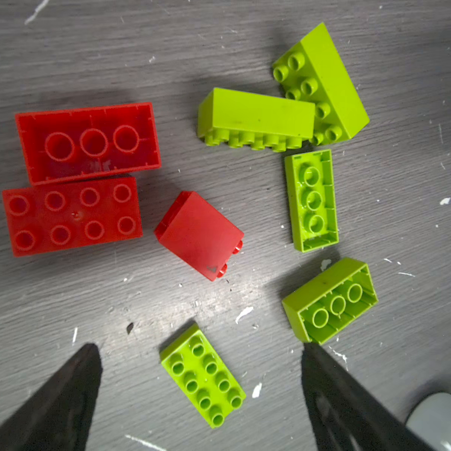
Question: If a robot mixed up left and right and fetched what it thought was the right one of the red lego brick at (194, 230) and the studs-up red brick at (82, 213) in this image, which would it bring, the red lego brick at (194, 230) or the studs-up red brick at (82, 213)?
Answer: the studs-up red brick

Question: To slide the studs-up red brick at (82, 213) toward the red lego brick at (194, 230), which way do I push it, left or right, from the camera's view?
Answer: right

